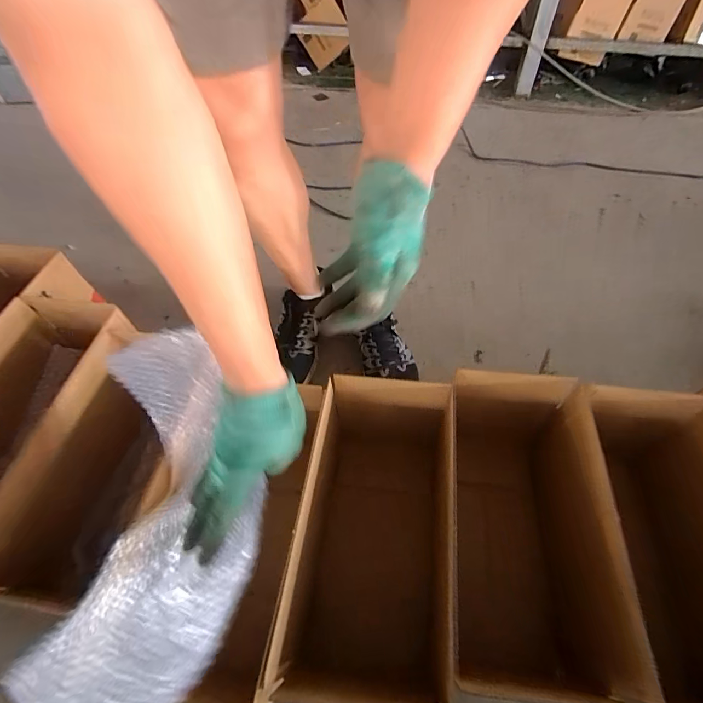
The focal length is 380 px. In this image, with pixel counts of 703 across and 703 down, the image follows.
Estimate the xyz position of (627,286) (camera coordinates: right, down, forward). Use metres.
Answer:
(0.786, -0.187, 1.038)

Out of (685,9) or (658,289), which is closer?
(658,289)

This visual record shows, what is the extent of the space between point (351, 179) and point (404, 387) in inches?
38.85

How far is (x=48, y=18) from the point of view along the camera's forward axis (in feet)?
0.656

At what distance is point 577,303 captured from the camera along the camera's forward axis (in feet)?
2.966

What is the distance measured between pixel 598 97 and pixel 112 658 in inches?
76.06

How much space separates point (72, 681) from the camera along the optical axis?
31.5 cm

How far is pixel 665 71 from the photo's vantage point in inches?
51.75

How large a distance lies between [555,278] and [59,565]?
1117 millimetres

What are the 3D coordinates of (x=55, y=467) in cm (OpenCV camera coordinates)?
(-39.5, 15.4, 52.9)

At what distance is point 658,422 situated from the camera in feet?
1.838

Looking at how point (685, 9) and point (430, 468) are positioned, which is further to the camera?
point (685, 9)

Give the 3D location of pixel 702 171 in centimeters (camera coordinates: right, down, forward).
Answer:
(122.3, -62.7, 124.8)

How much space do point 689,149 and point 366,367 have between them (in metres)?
1.517

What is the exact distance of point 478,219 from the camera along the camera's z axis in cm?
106.0

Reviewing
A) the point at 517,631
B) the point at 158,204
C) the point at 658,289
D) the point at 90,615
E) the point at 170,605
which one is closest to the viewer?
the point at 158,204

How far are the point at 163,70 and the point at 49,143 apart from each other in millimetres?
1697

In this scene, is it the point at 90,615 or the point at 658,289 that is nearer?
the point at 90,615

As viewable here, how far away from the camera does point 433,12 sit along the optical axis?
0.888 feet

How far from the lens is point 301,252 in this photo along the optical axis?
2.225 ft

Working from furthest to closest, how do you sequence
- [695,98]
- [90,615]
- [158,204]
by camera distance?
[695,98], [90,615], [158,204]

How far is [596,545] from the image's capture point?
43.9cm

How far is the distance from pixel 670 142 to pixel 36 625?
215.0 cm
